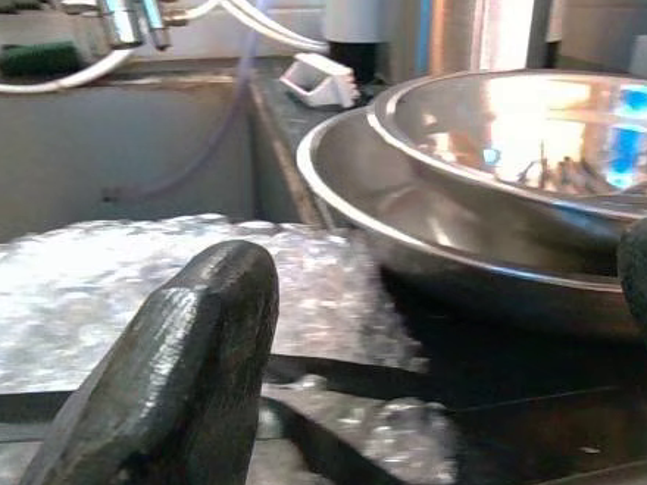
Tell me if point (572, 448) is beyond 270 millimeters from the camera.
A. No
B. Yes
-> A. No
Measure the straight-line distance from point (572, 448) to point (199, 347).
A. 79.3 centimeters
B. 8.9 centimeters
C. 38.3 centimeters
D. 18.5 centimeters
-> B. 8.9 centimeters
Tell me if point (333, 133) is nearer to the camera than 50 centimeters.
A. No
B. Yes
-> B. Yes
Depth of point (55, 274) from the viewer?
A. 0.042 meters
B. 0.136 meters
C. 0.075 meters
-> B. 0.136 meters
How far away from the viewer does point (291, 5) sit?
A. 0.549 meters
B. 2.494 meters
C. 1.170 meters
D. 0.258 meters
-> A. 0.549 meters
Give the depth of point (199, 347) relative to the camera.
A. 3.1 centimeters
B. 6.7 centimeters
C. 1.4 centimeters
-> B. 6.7 centimeters
